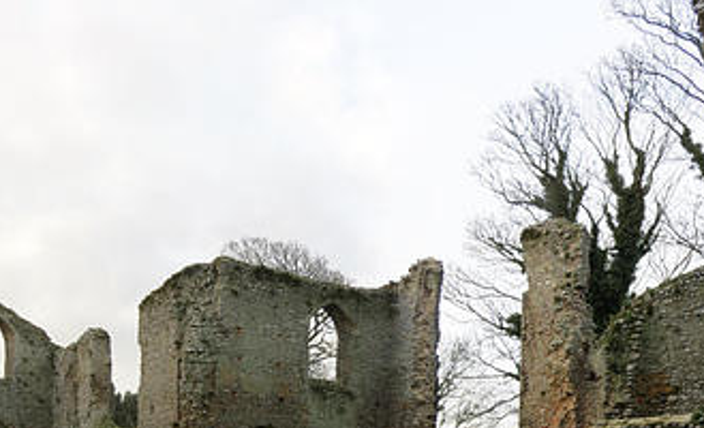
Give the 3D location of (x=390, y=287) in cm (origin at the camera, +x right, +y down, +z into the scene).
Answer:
(103, 194, 2143)

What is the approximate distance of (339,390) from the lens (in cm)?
2007

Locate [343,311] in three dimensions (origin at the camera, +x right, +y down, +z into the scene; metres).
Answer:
(-0.20, 2.43, 20.40)

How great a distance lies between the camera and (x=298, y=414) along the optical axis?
19.1 m

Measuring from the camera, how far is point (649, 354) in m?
14.7

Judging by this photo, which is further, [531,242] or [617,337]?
[531,242]

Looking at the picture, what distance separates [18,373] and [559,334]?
65.4ft

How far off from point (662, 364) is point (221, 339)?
29.9ft

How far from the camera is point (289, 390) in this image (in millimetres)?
18944

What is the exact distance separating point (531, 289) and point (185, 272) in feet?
26.0

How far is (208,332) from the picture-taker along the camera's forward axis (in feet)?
58.8

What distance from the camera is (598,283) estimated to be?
19.6 m

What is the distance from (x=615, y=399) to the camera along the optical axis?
1483 cm

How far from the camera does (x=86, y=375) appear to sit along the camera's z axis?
25169 millimetres

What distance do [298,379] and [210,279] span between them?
3.18m

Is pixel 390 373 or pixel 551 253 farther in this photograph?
pixel 390 373

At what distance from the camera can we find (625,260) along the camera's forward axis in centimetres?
2000

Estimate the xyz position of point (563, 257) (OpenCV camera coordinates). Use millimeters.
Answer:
(4468, 925, 17073)

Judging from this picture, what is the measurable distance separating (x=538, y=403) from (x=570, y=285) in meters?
2.56

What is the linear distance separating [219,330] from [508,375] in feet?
29.8
